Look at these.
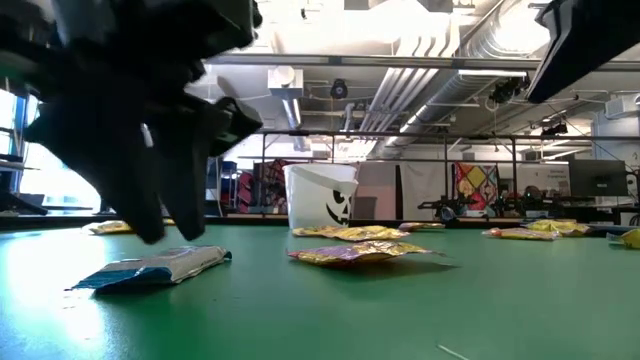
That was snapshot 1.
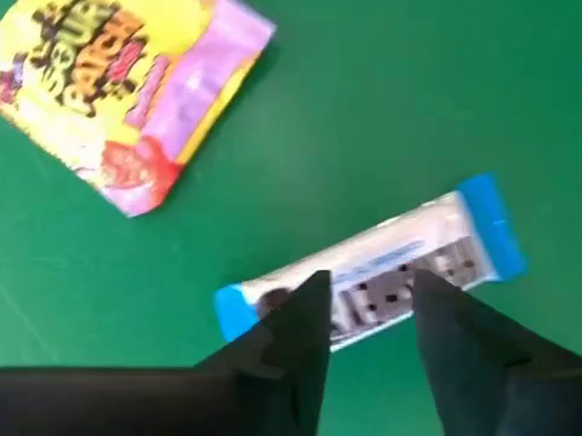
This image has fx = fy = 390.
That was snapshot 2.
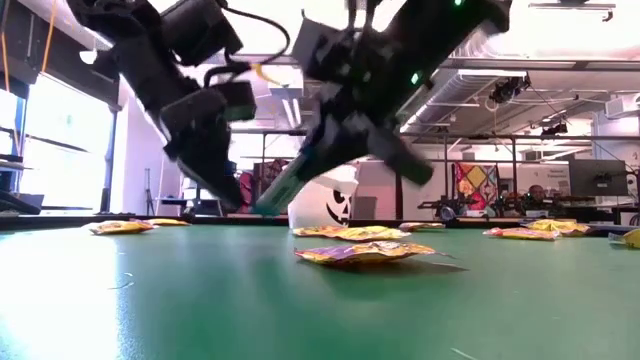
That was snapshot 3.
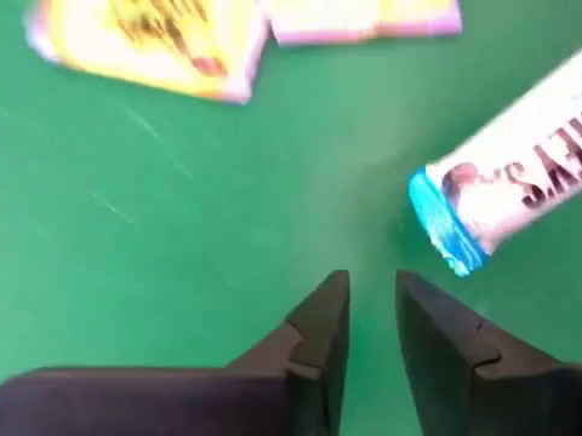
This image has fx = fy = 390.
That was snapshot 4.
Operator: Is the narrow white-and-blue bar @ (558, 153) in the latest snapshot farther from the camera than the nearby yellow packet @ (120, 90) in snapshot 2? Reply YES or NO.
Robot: NO
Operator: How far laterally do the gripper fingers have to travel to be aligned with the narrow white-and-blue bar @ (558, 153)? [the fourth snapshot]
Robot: Right 1.8in
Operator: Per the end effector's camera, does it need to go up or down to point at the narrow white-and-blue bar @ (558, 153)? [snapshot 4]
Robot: Up
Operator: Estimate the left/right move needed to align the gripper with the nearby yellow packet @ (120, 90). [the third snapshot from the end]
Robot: Left 3.3in
